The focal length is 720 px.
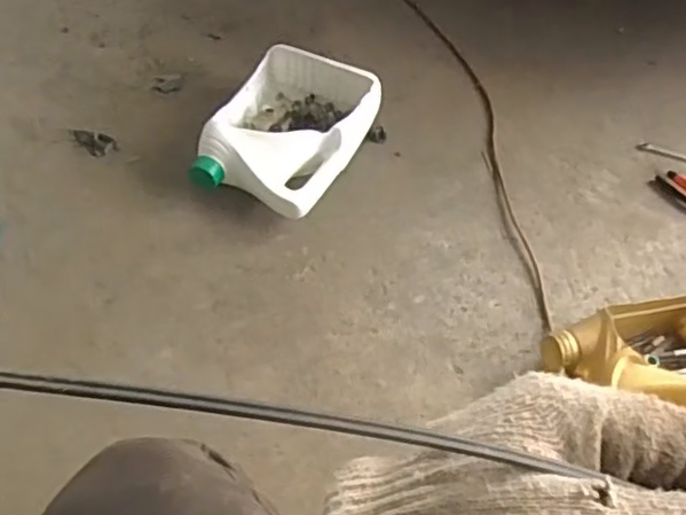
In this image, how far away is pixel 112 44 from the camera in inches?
52.22

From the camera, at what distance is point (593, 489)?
195mm

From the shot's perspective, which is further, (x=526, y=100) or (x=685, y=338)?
(x=526, y=100)

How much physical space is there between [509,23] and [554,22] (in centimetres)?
10.7

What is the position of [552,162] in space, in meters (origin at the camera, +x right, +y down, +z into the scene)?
(0.354, -0.161, 1.220)

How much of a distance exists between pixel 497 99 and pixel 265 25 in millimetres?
478

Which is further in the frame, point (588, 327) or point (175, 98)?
point (175, 98)

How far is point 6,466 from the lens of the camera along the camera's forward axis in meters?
0.818

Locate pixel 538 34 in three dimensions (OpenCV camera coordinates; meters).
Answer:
(0.417, -0.474, 1.532)

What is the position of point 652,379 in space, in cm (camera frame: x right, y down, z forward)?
(36.0, 14.1, 84.6)

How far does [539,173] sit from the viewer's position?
1.198m

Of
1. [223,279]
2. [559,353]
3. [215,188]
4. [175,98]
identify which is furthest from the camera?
[175,98]

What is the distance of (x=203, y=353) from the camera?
928mm

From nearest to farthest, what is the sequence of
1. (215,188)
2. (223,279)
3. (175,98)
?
(223,279)
(215,188)
(175,98)

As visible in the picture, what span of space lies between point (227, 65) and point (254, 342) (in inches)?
23.92

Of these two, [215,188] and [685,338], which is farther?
[215,188]

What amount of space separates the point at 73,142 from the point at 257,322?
44.5cm

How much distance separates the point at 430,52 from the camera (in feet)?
4.555

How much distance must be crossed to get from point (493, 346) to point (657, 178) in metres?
0.489

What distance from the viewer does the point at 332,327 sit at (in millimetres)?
969

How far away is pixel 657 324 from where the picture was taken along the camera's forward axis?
38.32 inches

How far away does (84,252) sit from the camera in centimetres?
100.7

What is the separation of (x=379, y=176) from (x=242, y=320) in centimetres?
34.9
